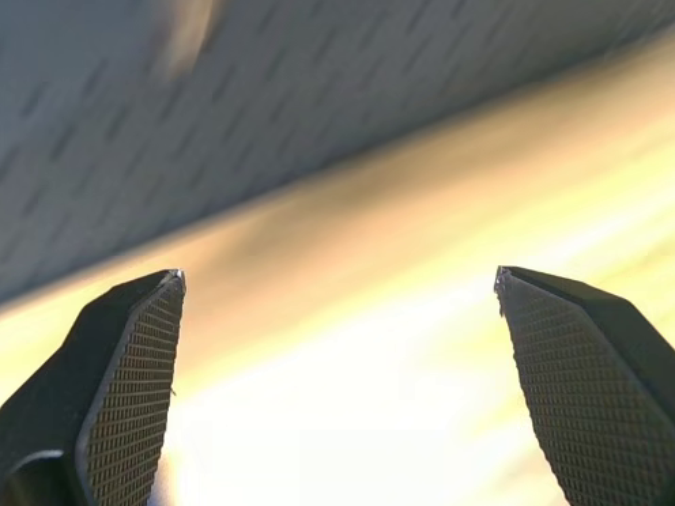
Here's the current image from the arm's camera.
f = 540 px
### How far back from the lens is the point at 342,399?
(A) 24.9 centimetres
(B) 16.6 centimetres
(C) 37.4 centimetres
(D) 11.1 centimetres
(A)

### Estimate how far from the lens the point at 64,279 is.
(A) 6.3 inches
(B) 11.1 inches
(B)

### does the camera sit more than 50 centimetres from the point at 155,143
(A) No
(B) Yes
(A)

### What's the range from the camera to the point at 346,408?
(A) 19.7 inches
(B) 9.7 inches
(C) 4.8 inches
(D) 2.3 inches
(B)

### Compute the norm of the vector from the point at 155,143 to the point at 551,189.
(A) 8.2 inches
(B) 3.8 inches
(A)

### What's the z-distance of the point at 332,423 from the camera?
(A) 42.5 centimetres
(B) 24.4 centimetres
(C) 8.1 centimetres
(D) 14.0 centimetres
(B)

